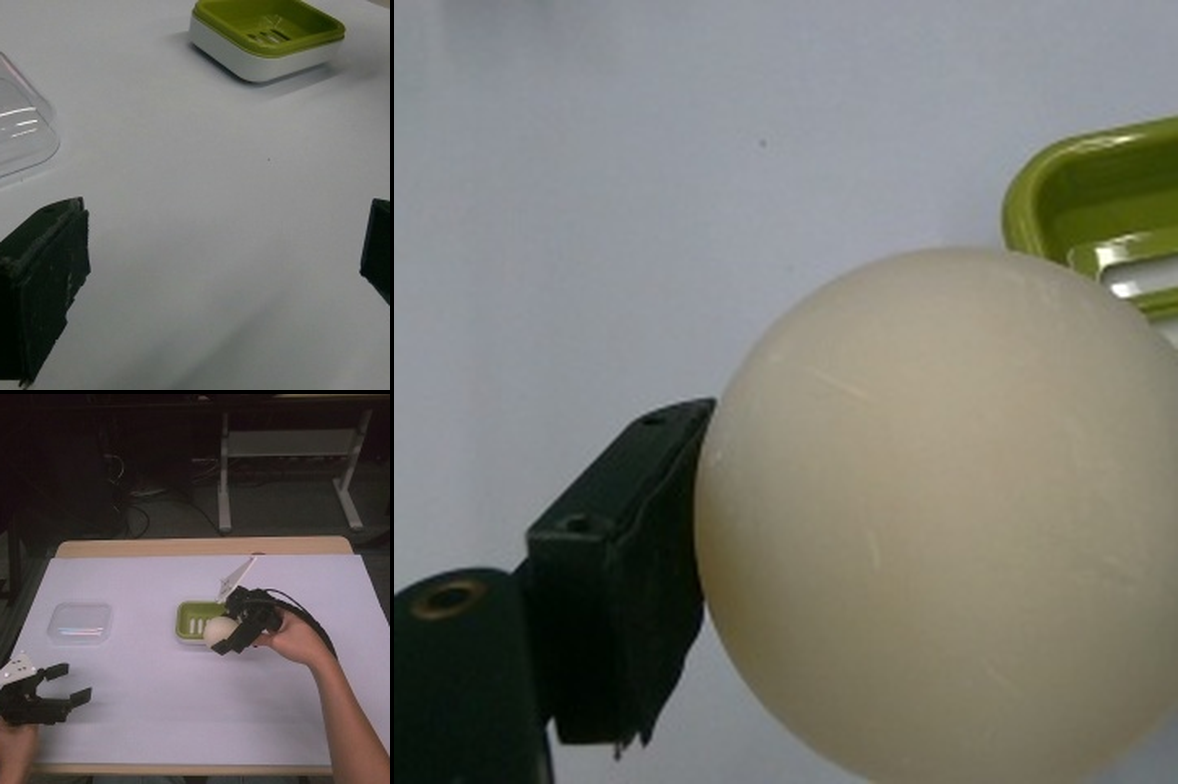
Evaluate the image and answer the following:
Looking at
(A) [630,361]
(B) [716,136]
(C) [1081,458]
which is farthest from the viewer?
(B) [716,136]

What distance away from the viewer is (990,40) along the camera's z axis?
22.6cm

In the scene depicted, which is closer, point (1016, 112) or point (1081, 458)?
point (1081, 458)

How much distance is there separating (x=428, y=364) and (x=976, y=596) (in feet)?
0.666

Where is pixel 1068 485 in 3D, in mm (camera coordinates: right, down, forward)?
(28, 9, 68)

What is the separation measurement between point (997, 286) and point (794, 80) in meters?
0.186

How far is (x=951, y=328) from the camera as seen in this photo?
7.3 centimetres

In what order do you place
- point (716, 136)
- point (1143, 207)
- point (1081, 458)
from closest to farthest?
point (1081, 458), point (1143, 207), point (716, 136)

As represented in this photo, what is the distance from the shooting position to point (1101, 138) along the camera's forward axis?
16.6cm

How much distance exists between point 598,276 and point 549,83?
0.266 ft

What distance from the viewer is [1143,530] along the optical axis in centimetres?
6.8

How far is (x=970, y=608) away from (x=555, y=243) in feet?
0.648

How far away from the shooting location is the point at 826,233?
21.4 cm

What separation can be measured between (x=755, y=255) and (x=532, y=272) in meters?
0.070

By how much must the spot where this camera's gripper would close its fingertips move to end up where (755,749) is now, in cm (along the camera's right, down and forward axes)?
(-3.1, 7.8, 6.2)

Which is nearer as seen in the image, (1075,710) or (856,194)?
(1075,710)

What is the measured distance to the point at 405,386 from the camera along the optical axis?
226 mm

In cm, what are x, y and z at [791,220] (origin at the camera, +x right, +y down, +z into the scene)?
(0.2, -5.2, 21.8)

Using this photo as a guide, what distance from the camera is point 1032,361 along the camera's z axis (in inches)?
2.77

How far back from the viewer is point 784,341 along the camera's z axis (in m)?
0.081

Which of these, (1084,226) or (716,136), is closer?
(1084,226)

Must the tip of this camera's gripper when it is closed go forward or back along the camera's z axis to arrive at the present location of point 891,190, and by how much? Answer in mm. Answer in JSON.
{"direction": "forward", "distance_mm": 104}

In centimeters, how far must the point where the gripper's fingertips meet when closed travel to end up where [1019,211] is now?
8.2

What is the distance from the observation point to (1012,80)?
219 mm

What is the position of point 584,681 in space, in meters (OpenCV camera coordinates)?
(-0.019, 0.028, 0.072)

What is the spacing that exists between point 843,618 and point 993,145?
7.08 inches

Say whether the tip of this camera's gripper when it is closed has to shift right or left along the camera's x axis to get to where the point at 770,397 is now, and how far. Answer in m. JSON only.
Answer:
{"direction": "left", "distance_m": 0.025}
